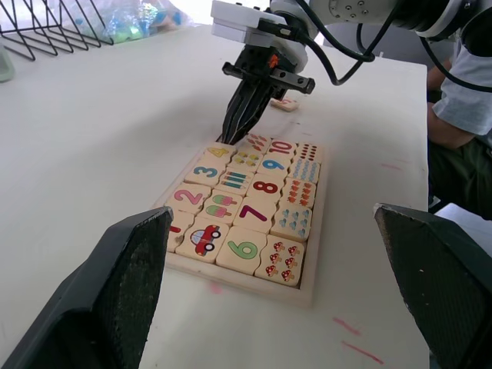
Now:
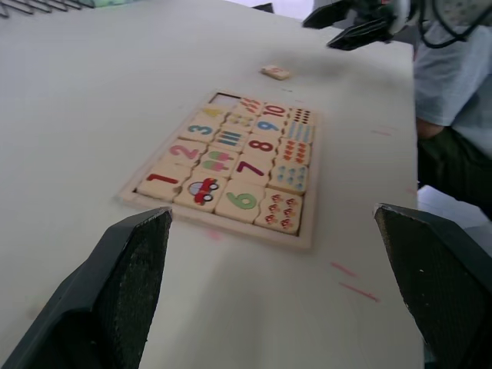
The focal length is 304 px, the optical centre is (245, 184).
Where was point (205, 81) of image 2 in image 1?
[214, 118]
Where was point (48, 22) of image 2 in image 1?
[69, 63]
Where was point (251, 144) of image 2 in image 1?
[256, 185]
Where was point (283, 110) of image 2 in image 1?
[289, 146]
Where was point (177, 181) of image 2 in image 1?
[179, 230]
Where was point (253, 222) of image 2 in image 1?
[253, 274]
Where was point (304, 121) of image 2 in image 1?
[311, 158]
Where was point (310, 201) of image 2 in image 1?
[312, 249]
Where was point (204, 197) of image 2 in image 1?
[206, 247]
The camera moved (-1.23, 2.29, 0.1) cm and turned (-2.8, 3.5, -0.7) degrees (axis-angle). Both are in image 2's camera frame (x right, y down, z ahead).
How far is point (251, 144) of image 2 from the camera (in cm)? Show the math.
In image 1: (256, 185)
Lens distortion: small
Without the rotation = (256, 185) rotated by (2.8, -3.5, 0.7) degrees = (237, 170)
Shift in y = 170 - 144 = 26 px
Pixels from centre = 170 - 184 = -14 px
Depth = (focal length × move down - pixels from centre × move ahead) / shift = (304 × 2.29 - (-14) × 0.1) / 26 = (696.16 - (-1.4)) / 26 = 697.56 / 26 = 26.8 cm
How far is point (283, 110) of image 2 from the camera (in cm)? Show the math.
In image 1: (289, 146)
Lens distortion: small
Without the rotation = (289, 146) rotated by (2.8, -3.5, 0.7) degrees = (271, 132)
Shift in y = 132 - 110 = 22 px
Pixels from centre = 132 - 184 = -52 px
Depth = (focal length × move down - pixels from centre × move ahead) / shift = (304 × 2.29 - (-52) × 0.1) / 22 = (696.16 - (-5.2)) / 22 = 701.36 / 22 = 31.9 cm
